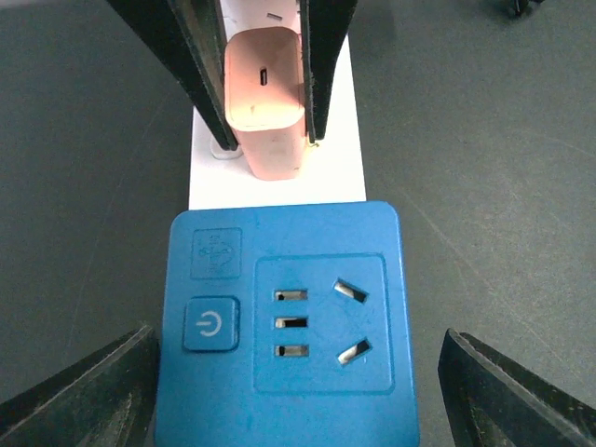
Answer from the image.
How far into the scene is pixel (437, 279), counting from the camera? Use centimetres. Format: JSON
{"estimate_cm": 17.0}
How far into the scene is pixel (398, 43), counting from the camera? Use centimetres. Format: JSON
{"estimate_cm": 21.0}
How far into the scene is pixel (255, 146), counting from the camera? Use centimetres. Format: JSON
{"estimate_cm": 13.2}
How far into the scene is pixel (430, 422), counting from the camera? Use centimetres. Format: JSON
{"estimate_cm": 15.3}
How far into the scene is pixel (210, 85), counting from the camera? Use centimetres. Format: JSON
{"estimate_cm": 11.3}
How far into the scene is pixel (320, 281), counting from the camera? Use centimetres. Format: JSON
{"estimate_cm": 8.7}
